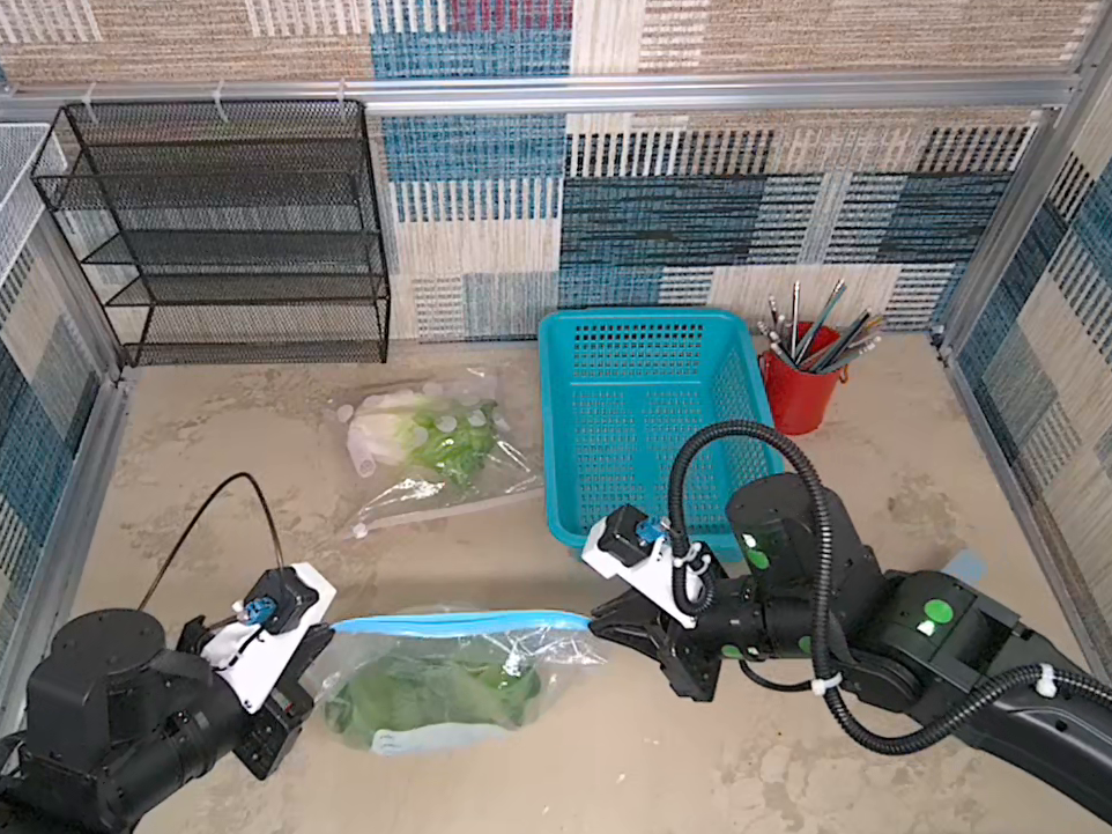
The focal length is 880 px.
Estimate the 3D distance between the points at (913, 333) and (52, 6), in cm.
114.9
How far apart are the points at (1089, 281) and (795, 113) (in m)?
0.375
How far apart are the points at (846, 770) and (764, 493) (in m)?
0.451
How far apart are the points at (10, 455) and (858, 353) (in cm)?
99.4
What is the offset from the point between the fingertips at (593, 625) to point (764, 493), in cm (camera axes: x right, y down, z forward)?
9.6, -11.5, -13.6
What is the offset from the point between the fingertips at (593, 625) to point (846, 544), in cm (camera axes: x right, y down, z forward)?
13.8, -8.6, -16.4
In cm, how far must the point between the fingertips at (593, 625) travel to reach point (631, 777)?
24.6
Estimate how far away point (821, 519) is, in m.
0.523
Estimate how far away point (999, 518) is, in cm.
105.2
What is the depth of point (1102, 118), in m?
0.957
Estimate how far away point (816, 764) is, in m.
0.870
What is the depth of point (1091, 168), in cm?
97.3
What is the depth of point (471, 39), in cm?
92.4
